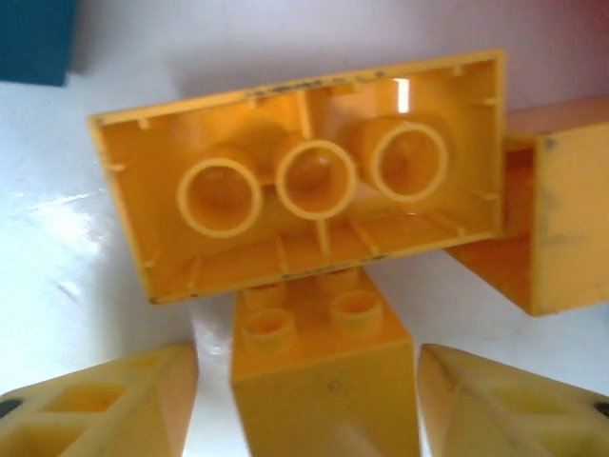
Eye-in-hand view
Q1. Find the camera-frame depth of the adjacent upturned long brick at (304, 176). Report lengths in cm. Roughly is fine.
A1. 7 centimeters

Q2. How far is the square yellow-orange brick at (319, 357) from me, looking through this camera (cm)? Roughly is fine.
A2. 6 centimeters

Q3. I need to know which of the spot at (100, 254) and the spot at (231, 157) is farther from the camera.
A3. the spot at (100, 254)

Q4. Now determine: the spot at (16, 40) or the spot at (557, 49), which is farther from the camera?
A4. the spot at (557, 49)

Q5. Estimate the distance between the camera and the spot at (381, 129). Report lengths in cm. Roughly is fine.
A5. 6 centimeters

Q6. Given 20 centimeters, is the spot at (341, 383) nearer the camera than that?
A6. yep

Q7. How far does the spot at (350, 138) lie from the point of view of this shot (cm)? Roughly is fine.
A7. 7 centimeters

